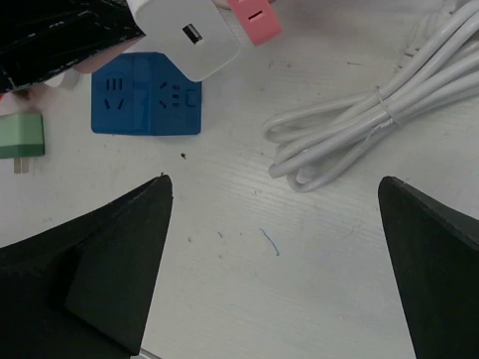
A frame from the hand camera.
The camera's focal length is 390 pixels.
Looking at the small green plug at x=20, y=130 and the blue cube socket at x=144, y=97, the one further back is the small green plug.
